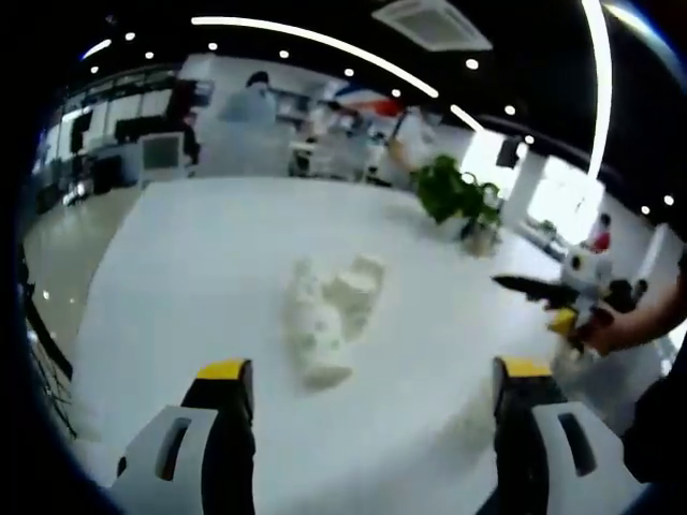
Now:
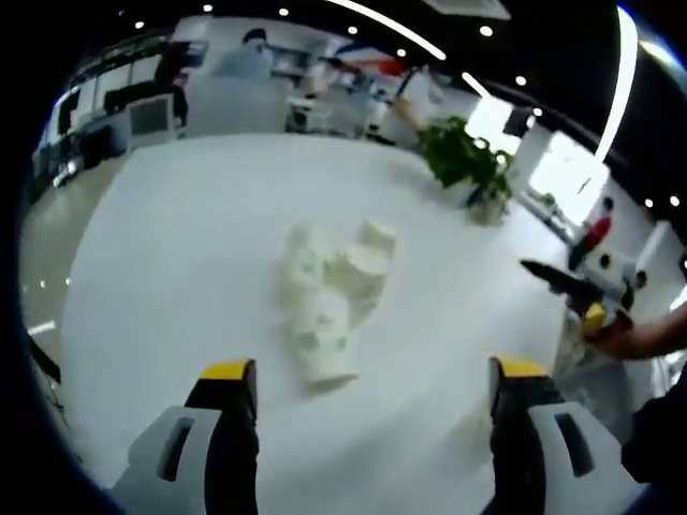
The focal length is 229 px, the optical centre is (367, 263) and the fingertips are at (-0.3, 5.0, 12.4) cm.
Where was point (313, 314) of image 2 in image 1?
[312, 322]
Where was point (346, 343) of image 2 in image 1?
[340, 344]
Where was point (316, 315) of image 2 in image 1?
[314, 323]
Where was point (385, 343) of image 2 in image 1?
[377, 353]
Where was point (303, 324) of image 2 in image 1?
[302, 331]
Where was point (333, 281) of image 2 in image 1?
[331, 301]
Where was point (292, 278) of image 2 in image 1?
[295, 300]
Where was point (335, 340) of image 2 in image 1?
[330, 341]
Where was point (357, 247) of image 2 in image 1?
[352, 273]
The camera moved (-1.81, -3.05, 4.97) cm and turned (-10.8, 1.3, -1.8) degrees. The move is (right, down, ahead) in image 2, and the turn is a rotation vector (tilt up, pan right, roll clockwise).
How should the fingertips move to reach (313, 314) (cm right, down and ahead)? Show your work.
In image 1: (312, 322)
Lens distortion: small
Without the rotation = (312, 322) rotated by (10.8, -1.3, 1.8) degrees = (307, 276)
Parallax in y = 276 - 314 = -38 px
Pixels from centre = 276 - 263 = 13 px
Depth = (focal length * move down - pixels from centre * move ahead) / parallax = (229 * (-3.05) - 13 * 4.97) / (-38) = (-698.45 - 64.61) / (-38) = -763.06 / (-38) = 20.1 cm
Right of the camera ~ -4.9 cm
Down from the camera ~ 4.7 cm
Offset = (right, down, depth) - fingertips = (-4.9, 4.7, 20.1) - (-0.3, 5.0, 12.4) = (-4.6, -0.3, 7.7) cm
Between the fingers? no
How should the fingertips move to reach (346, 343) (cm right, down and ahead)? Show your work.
In image 1: (340, 344)
Lens distortion: small
Without the rotation = (340, 344) rotated by (10.8, -1.3, 1.8) degrees = (334, 297)
Parallax in y = 297 - 343 = -46 px
Pixels from centre = 297 - 263 = 34 px
Depth = (focal length * move down - pixels from centre * move ahead) / parallax = (229 * (-3.05) - 34 * 4.97) / (-46) = (-698.45 - 168.98) / (-46) = -867.43 / (-46) = 18.9 cm
Right of the camera ~ -1.8 cm
Down from the camera ~ 6.9 cm
Offset = (right, down, depth) - fingertips = (-1.8, 6.9, 18.9) - (-0.3, 5.0, 12.4) = (-1.5, 1.9, 6.5) cm
Between the fingers? no
